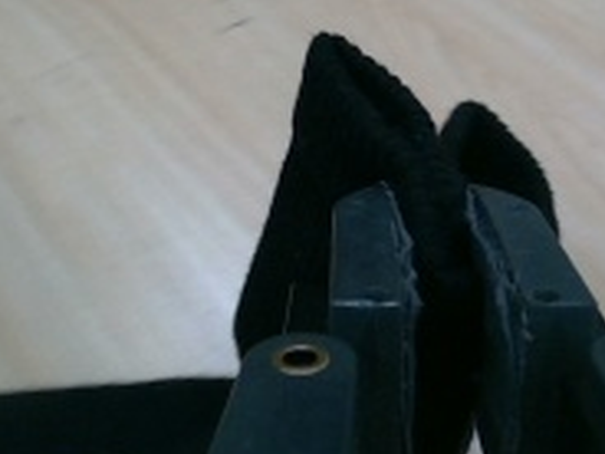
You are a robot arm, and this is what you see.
Question: Checking: how far is pixel <465, 208> from my camera right now? Reply in plain English.
Answer: The camera is separated from pixel <465, 208> by 10.1 centimetres.

Question: depth from camera for pixel <307, 360>
Reply in plain English.
Answer: In this image, the depth of pixel <307, 360> is roughly 7.2 centimetres.

Question: What depth would a depth sensor at the camera report for pixel <267, 67>? Reply in plain English.
Answer: The photo places pixel <267, 67> at a depth of 29.9 centimetres.

Question: Between pixel <448, 291> and pixel <590, 376>, what's the distance? Reply in plain English.
Answer: The Euclidean distance from pixel <448, 291> to pixel <590, 376> measures 2.2 centimetres.

Question: Please report the distance between the lens and pixel <448, 291>. Reply in plain English.
Answer: Pixel <448, 291> has a depth from the camera of 8.6 centimetres.

Question: What distance separates pixel <267, 67> from pixel <18, 189>? Reply in plain English.
Answer: In the real scene, pixel <267, 67> and pixel <18, 189> are separated by 10.7 centimetres, point to point.

Question: which is deeper pixel <238, 136> or pixel <590, 376>
Reply in plain English.
Answer: Given pixel <238, 136> and pixel <590, 376>, the farther one from the lens is pixel <238, 136>.

